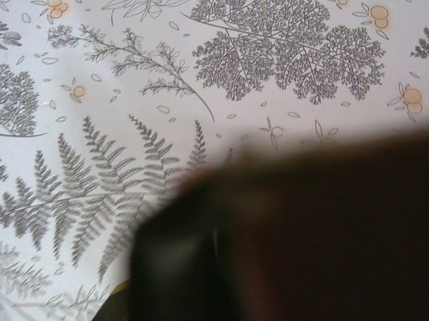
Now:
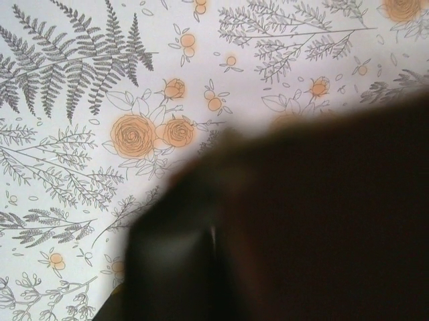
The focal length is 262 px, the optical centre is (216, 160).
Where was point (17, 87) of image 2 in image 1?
[51, 215]
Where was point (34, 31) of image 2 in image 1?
[97, 150]
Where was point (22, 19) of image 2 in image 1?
[89, 134]
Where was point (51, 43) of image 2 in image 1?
[112, 167]
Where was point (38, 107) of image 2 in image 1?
[66, 248]
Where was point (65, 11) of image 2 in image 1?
[142, 131]
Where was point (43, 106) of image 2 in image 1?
[73, 249]
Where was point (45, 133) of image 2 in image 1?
[62, 288]
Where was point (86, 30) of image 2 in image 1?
[161, 159]
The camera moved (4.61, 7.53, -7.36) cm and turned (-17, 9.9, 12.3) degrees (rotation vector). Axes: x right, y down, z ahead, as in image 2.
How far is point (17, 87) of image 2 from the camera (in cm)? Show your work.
Same point in image 1: (51, 215)
Lens distortion: small
Corrected for the turn = (51, 215) rotated by (17, -9.9, -12.3) degrees = (-2, 181)
Parallax in y = 181 - 87 = 94 px
Pixels from centre = 181 - 160 = 21 px
Depth = (focal length * move down - pixels from centre * move ahead) / parallax = (262 * 7.53 - 21 * (-7.36)) / 94 = (1972.86 - (-154.56)) / 94 = 2127.42 / 94 = 22.6 cm
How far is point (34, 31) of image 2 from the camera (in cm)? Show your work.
Same point in image 1: (97, 150)
Lens distortion: small
Corrected for the turn = (97, 150) rotated by (17, -9.9, -12.3) degrees = (22, 100)
Parallax in y = 100 - 31 = 69 px
Pixels from centre = 100 - 160 = -60 px
Depth = (focal length * move down - pixels from centre * move ahead) / parallax = (262 * 7.53 - (-60) * (-7.36)) / 69 = (1972.86 - 441.6) / 69 = 1531.26 / 69 = 22.2 cm
